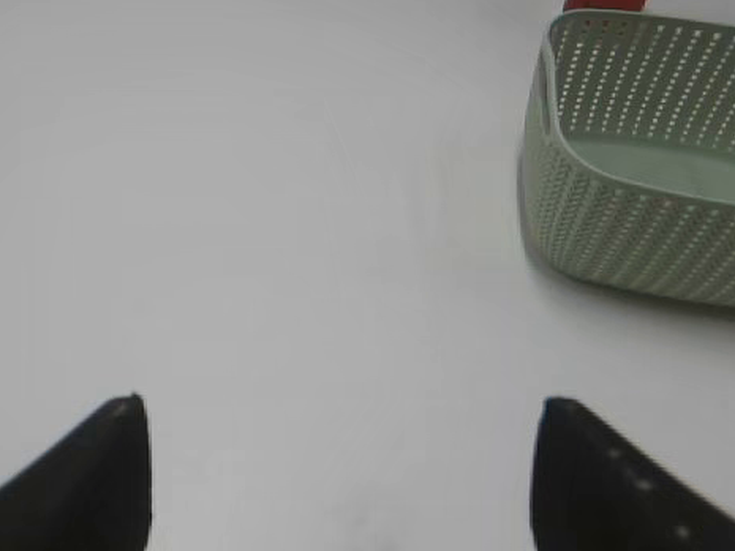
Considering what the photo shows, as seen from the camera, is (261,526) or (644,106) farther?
(644,106)

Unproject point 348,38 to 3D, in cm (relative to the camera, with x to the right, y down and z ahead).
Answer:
(-1.4, -17.8, 57.7)

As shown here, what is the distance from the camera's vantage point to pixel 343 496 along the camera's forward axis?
356 millimetres

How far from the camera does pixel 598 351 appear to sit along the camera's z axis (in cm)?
42.2

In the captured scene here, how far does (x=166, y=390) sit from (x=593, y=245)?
0.226 m

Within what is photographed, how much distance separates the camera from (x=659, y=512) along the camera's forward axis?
0.286 feet

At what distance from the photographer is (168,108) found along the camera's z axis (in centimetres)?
50.9

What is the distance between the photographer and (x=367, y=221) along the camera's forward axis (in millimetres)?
464

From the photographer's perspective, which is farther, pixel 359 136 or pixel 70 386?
pixel 359 136

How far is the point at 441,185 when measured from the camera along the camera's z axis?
1.606 feet

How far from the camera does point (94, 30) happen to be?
0.551 metres

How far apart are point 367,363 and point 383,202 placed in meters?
0.117

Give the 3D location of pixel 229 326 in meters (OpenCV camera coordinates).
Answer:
(-0.073, 0.027, 0.408)

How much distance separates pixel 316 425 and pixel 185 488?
0.068 metres

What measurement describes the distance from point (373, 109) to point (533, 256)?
154 millimetres

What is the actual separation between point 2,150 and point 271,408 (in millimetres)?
244

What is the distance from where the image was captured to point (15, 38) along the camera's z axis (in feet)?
1.765

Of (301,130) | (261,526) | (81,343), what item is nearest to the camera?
(261,526)

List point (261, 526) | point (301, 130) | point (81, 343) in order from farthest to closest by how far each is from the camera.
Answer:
point (301, 130) → point (81, 343) → point (261, 526)

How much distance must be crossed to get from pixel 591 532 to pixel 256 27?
0.535 metres

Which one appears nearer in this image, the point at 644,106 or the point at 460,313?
the point at 460,313

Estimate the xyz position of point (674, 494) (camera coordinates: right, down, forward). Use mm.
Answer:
(34, 25, 91)

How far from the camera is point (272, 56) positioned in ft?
1.819
